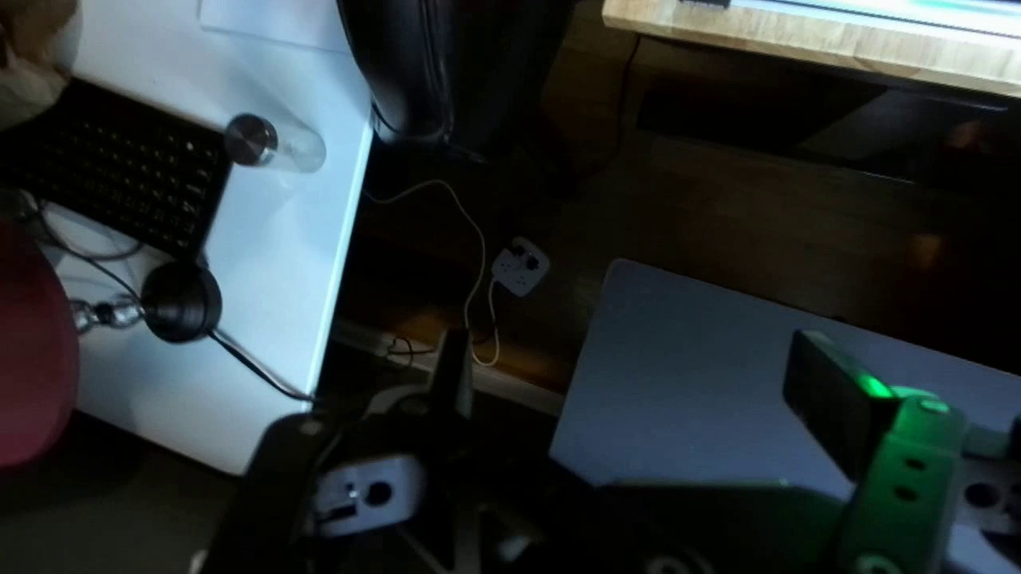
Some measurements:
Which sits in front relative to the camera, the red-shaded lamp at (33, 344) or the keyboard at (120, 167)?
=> The red-shaded lamp.
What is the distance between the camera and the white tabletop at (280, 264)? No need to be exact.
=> Around 56 cm.
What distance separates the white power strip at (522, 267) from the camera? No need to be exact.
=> Around 123 cm.
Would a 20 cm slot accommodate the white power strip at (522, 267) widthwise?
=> Yes.
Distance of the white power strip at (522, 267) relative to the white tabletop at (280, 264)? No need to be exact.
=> Around 71 cm.
